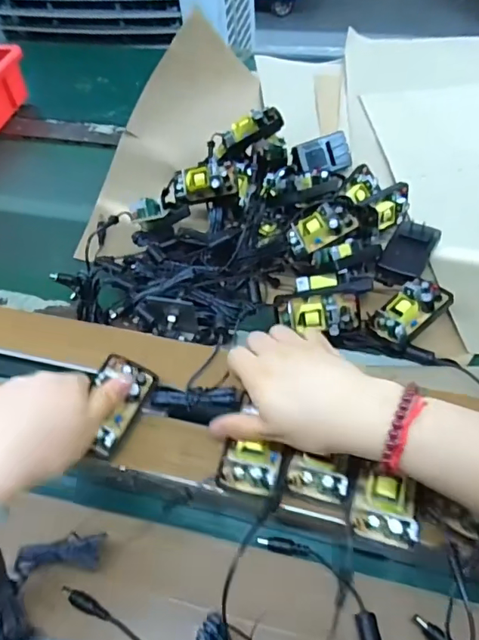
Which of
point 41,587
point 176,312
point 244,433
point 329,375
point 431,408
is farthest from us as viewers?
point 176,312

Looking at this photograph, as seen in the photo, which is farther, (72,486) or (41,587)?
(41,587)

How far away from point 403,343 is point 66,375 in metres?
0.31

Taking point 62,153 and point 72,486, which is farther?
point 62,153

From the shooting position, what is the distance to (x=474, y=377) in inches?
18.03

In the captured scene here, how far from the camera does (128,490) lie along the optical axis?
0.39 meters

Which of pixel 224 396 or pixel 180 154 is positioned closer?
pixel 224 396

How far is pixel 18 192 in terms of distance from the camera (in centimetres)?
75.4

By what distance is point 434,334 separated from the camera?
19.95 inches

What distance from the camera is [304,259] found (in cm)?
54.7

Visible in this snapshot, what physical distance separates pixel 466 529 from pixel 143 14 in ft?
3.73

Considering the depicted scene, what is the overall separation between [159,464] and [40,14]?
3.669 feet

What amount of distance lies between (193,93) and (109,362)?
42.4cm

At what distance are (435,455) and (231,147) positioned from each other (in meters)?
0.48

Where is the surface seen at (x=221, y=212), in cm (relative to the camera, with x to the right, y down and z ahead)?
(-2.2, -13.5, 62.1)

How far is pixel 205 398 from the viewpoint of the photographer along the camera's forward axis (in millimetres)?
395

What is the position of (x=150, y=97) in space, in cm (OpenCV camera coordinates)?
(-11.8, -29.5, 65.4)

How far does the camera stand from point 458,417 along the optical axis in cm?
28.2

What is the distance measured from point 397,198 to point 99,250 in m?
0.37

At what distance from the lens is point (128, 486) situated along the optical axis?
0.39 meters

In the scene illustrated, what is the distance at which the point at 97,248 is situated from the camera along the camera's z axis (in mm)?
621

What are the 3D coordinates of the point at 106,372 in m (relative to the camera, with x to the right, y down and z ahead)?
(-0.107, 0.043, 0.399)

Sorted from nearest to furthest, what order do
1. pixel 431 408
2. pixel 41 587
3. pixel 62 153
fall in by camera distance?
pixel 431 408
pixel 41 587
pixel 62 153
